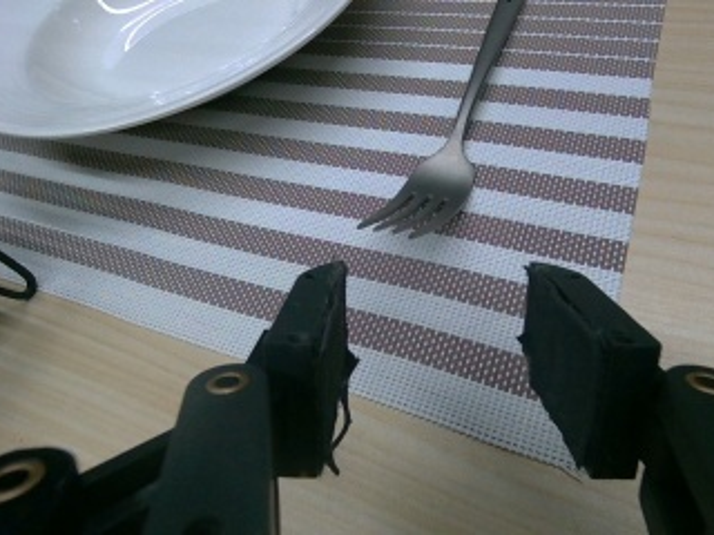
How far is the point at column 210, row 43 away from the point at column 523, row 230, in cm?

They're about 19.1 centimeters apart.

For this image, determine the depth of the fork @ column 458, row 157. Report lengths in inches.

It's 6.9 inches away.

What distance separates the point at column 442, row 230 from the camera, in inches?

I'd estimate 6.4 inches.

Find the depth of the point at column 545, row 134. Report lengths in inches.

6.9 inches, roughly.

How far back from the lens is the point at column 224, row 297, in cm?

Approximately 17.0 centimeters.

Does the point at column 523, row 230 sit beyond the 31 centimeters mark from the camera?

No.

